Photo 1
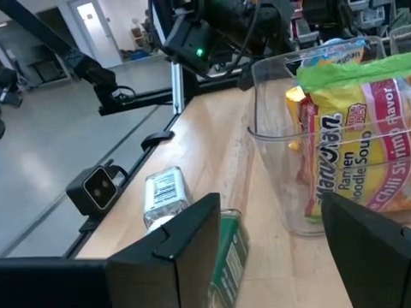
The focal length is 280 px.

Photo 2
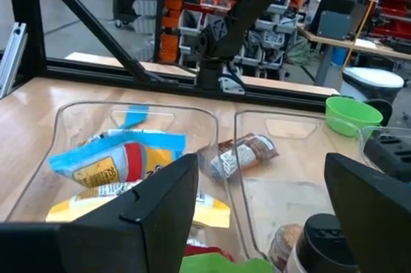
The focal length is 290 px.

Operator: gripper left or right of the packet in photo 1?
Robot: Left.
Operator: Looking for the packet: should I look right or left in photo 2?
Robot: Left.
